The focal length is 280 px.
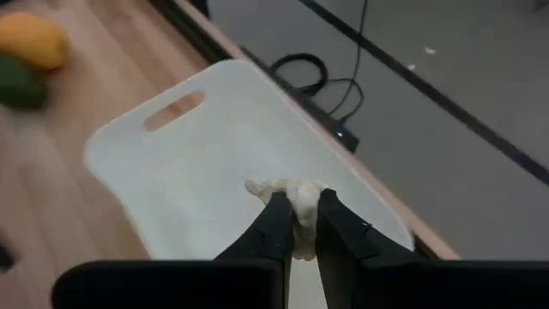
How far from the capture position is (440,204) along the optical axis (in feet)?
3.473

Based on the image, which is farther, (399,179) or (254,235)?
(399,179)

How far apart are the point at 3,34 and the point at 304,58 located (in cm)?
120.7

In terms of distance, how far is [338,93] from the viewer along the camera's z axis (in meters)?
1.278

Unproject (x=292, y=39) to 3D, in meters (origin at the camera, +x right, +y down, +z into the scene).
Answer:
(0.074, -0.599, 1.432)

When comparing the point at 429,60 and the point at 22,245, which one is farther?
the point at 429,60

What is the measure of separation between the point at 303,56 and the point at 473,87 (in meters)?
0.806

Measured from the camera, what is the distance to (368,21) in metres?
1.480

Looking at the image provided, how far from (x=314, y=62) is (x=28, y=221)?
1274mm

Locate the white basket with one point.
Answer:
[198,163]

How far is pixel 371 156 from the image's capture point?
114.9 centimetres

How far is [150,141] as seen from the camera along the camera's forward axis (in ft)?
0.743

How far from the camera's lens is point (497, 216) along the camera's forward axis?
1037 millimetres

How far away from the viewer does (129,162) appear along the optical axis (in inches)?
8.41

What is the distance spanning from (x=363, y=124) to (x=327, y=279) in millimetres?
1199

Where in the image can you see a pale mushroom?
[296,199]

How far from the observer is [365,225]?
77 millimetres

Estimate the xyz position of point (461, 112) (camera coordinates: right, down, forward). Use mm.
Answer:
(808, -194, 1224)
